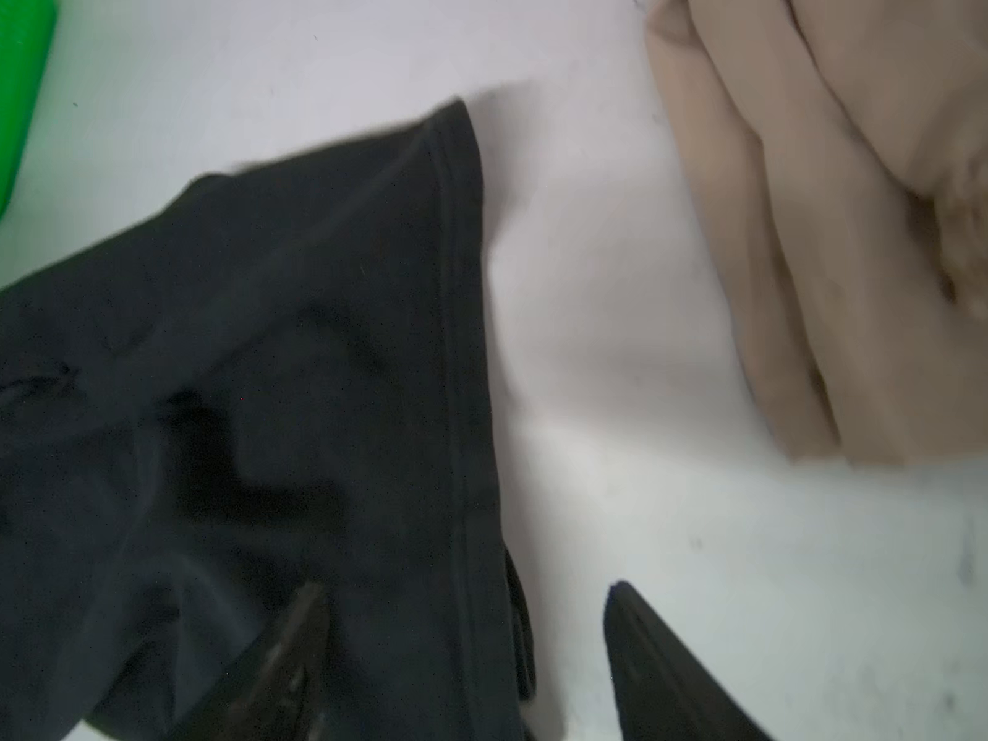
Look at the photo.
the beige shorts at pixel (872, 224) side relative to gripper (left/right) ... right
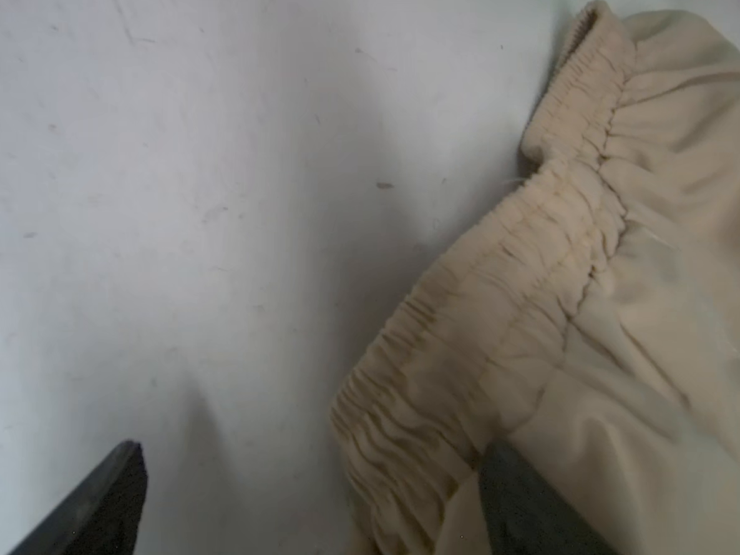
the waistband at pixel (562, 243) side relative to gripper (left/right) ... right
